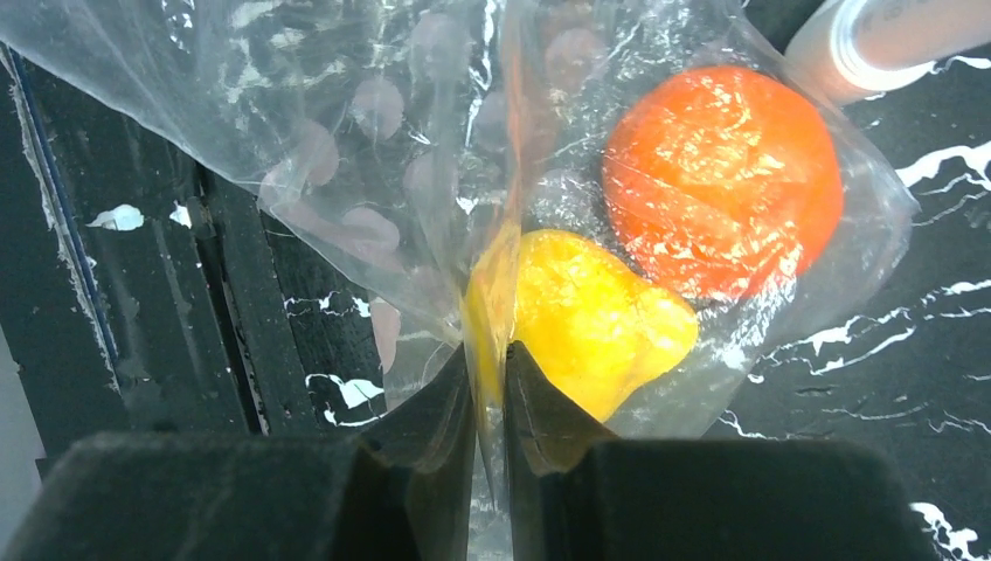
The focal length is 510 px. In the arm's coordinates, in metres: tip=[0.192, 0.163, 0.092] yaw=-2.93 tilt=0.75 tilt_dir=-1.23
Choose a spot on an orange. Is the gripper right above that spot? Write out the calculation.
Orange: at (720, 168)
Where the gripper would land: (511, 303)
Error right in the picture ≈ 0.073 m
Error up in the picture ≈ 0.055 m
Picture right, in the arm's axes = (cos(yaw), sin(yaw)) = (cos(-2.93), sin(-2.93)) = (-0.978, -0.210)
Picture up, in the arm's axes = (-sin(yaw), cos(yaw)) = (0.210, -0.978)
Move = error right * picture right + error up * picture up = 0.073 * (-0.978, -0.210) + 0.055 * (0.210, -0.978) = (-0.060, -0.069) m
New position = tip + move = (0.192, 0.163) + (-0.060, -0.069) = (0.132, 0.094) m
Distance to move = sqrt((-0.060)^2 + (-0.069)^2) = 0.091 m
Lined up (within 0.02 m)? 0.091 >= 0.02, so no
